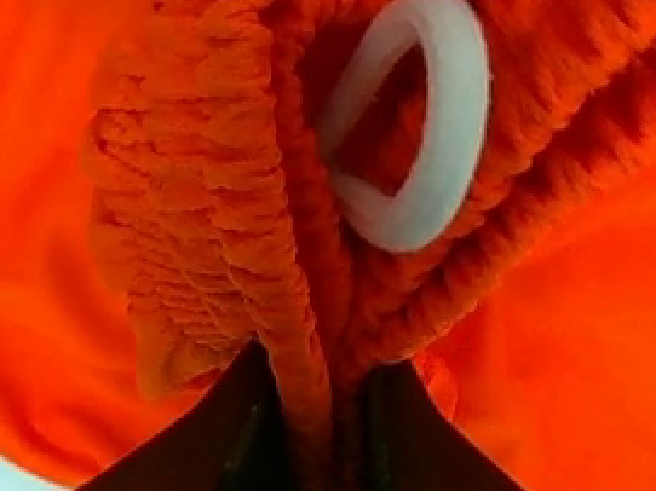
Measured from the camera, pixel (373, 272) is 13.4 centimetres away.
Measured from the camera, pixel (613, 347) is 21.6 centimetres away.
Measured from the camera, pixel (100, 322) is 24.7 centimetres away.
